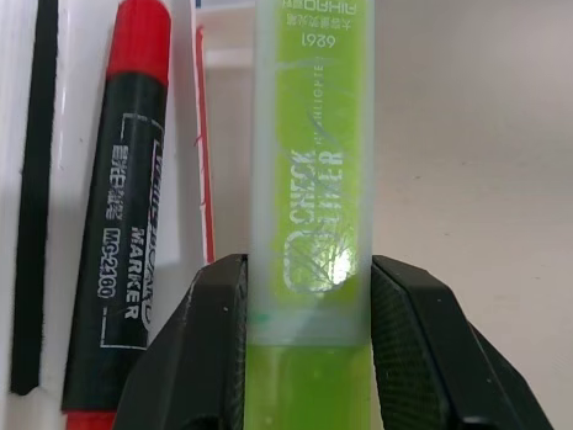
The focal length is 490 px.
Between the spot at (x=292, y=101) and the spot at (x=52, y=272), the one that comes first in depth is the spot at (x=292, y=101).
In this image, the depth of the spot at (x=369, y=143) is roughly 10 centimetres.
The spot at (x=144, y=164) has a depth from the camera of 12 centimetres.
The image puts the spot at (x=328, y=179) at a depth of 10 centimetres.
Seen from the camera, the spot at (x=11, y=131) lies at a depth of 13 centimetres.
